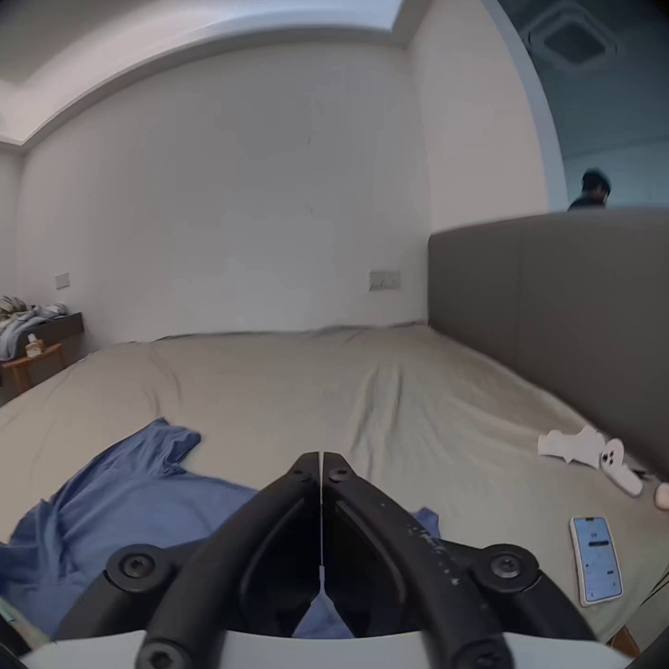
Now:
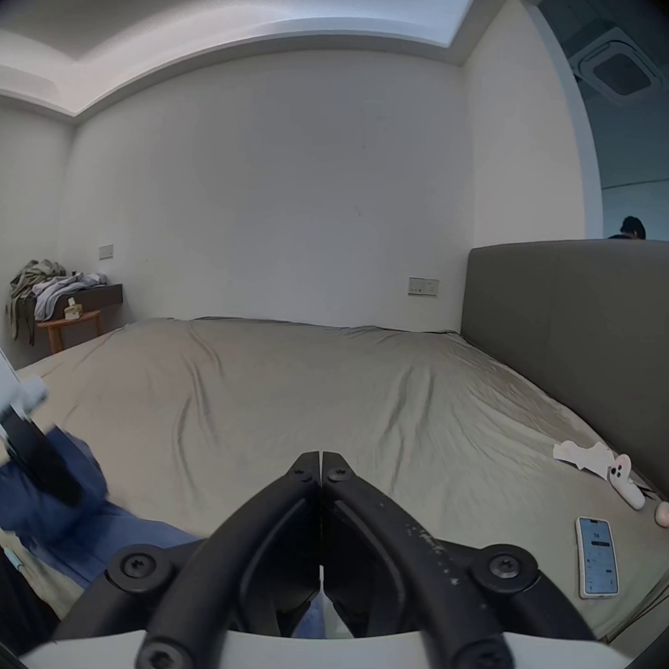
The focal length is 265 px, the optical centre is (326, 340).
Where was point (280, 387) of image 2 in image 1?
[241, 407]
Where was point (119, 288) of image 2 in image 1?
[79, 316]
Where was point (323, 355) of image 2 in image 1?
[286, 365]
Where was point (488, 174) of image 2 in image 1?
[441, 158]
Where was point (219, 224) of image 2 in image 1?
[170, 239]
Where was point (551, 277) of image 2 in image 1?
[517, 258]
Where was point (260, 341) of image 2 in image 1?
[221, 356]
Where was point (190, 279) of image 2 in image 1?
[147, 299]
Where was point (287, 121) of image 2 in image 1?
[231, 124]
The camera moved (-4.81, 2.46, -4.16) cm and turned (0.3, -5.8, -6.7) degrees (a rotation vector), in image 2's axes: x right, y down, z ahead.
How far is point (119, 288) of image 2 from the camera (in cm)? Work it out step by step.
Match in image 1: (79, 316)
Lens distortion: too large to triangulate
Depth ≈ 149.3 cm
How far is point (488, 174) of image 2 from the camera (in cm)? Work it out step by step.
Match in image 1: (441, 158)
Lens distortion: too large to triangulate
Depth ≈ 105.1 cm
